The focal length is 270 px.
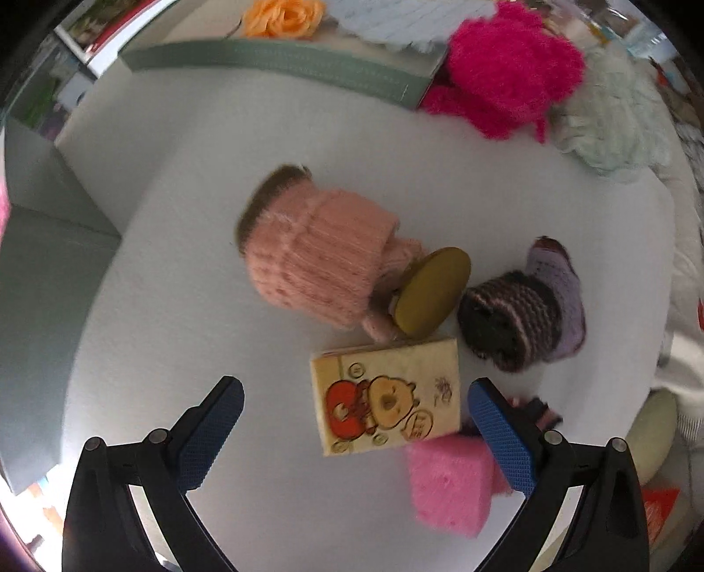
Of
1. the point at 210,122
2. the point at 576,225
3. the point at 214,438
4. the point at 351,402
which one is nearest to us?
the point at 214,438

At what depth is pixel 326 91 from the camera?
0.453 ft

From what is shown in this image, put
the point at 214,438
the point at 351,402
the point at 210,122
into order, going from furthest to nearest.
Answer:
the point at 210,122 → the point at 351,402 → the point at 214,438

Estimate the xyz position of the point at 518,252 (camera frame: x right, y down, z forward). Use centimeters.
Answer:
(10.8, -3.1, 15.3)

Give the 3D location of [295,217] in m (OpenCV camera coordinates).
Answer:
(-0.022, -0.031, 0.096)

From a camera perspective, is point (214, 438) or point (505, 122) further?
point (505, 122)

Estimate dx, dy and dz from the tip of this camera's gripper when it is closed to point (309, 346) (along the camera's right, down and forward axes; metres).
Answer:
(-0.024, -0.010, 0.011)

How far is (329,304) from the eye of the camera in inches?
3.74

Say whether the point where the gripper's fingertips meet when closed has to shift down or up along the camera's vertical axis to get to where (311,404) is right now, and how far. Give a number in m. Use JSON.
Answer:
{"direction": "down", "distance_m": 0.023}

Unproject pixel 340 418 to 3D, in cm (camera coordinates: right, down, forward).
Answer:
(-0.6, 5.1, 11.0)

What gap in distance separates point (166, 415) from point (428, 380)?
0.525 feet

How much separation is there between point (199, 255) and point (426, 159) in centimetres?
14.6

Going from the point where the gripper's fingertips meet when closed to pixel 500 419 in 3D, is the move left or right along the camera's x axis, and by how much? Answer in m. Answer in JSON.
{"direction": "right", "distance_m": 0.049}

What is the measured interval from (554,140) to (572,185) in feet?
0.14

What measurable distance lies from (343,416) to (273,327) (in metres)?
0.06

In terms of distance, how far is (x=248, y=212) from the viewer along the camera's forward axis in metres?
0.10

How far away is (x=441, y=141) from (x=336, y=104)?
71mm

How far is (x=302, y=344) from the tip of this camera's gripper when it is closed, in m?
0.03

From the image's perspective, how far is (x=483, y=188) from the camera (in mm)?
150

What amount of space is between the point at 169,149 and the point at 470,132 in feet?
0.67

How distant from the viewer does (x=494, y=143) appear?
0.491 feet

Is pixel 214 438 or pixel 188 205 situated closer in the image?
pixel 214 438

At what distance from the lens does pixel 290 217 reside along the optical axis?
0.315 ft

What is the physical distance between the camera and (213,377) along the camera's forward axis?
137 millimetres

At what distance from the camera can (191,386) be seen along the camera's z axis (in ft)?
0.44

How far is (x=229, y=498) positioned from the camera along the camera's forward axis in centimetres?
13.7
